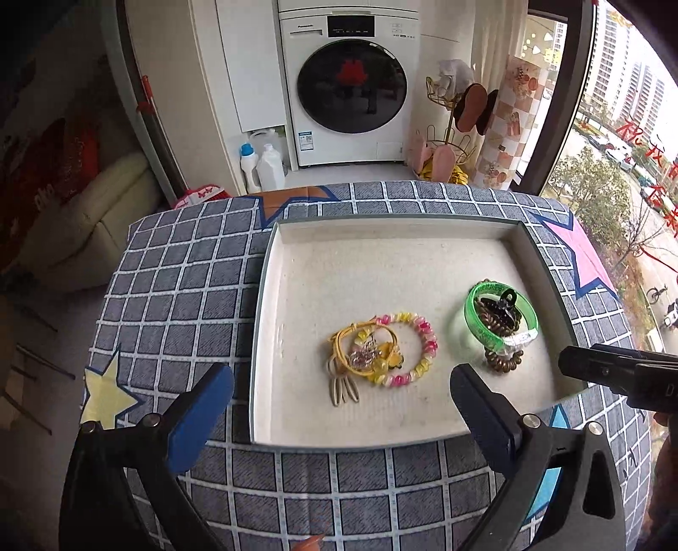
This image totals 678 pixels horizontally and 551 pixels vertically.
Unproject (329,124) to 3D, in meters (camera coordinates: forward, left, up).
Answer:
(1.067, 0.061, 0.788)

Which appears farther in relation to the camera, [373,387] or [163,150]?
[163,150]

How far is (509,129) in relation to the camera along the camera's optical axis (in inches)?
25.87

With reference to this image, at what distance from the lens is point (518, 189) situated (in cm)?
97.6

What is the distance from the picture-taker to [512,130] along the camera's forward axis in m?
0.65

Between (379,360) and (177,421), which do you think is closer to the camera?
(177,421)

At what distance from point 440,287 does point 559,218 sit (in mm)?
299

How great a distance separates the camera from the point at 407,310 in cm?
23.2

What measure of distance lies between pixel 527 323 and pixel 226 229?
35.5 cm

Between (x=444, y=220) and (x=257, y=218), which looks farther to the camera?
(x=257, y=218)

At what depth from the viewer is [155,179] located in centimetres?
92.0

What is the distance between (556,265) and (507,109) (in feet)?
2.46

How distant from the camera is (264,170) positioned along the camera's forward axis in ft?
3.58

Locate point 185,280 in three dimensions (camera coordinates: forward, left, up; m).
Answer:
(0.264, 0.180, 0.011)

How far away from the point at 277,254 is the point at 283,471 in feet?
0.66

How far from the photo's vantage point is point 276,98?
949 millimetres

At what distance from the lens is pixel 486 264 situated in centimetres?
25.8
